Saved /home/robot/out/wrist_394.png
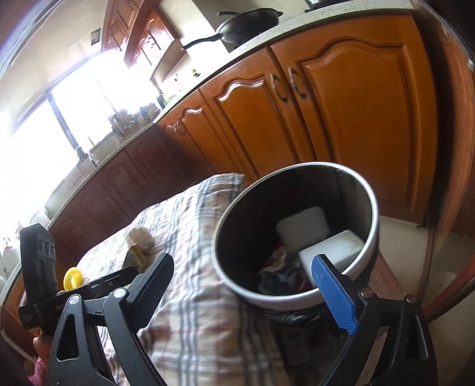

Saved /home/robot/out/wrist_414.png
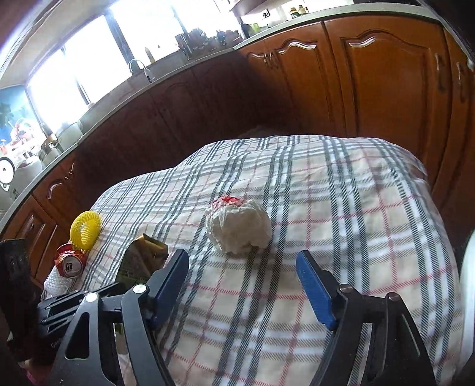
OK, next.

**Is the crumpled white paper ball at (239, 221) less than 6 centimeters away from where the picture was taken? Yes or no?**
No

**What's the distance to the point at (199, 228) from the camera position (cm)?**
About 22.3 centimeters from the camera.

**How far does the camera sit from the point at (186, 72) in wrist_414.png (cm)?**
The point at (186, 72) in wrist_414.png sits about 103.0 centimeters away.

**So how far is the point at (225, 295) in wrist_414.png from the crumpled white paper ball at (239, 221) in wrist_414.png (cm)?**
About 6.9 centimeters.

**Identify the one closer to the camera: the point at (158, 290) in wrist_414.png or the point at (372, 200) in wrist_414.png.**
Looks like the point at (158, 290) in wrist_414.png.

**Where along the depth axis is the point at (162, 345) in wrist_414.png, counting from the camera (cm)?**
It's roughly 12.6 centimeters from the lens.

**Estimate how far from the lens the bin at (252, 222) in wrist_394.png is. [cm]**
28.6 centimeters from the camera.

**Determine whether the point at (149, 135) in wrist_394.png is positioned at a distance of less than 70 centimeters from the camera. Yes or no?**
No

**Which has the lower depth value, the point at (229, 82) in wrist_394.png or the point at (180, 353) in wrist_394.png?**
The point at (180, 353) in wrist_394.png is closer.

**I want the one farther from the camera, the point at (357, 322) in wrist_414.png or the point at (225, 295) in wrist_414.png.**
Looks like the point at (225, 295) in wrist_414.png.

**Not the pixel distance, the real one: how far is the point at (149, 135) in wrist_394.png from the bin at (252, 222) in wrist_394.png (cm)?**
About 154.8 centimeters apart.

